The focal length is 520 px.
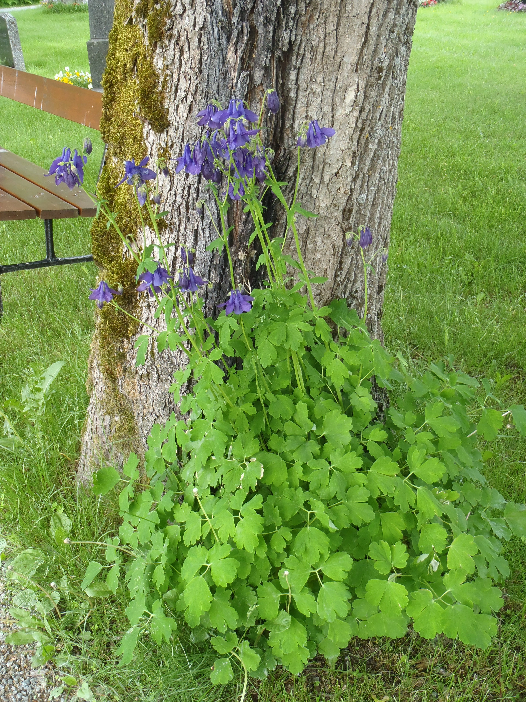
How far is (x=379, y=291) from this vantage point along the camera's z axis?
2.14 meters

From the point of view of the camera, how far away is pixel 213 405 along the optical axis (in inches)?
64.0

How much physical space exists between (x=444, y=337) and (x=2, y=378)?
2.38 meters

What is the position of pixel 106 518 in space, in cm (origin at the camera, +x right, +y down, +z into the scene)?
(-61, 65, 205)

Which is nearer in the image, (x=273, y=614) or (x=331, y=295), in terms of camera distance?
(x=273, y=614)

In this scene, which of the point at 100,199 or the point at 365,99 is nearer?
the point at 100,199

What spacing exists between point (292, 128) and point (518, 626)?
1.77m

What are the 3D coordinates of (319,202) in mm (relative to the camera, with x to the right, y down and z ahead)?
(194, -509, 1798)

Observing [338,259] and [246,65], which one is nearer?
[246,65]

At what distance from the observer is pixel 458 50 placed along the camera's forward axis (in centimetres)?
1213

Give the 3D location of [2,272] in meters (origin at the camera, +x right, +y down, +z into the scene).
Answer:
(-1.67, -0.50, 3.35)

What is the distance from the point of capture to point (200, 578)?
4.73ft

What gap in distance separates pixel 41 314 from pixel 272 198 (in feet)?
6.88

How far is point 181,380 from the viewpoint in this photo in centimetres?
164

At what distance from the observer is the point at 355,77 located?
5.44 ft

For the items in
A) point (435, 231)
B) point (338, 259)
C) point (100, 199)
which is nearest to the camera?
point (100, 199)

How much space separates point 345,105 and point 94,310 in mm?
2215

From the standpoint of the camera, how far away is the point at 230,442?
1688 millimetres

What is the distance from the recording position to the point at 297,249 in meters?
1.73

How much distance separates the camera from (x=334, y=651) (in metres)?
1.54

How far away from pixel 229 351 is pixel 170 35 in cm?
100

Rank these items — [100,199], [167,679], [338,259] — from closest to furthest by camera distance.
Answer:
1. [100,199]
2. [167,679]
3. [338,259]

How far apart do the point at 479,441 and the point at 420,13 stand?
789 inches
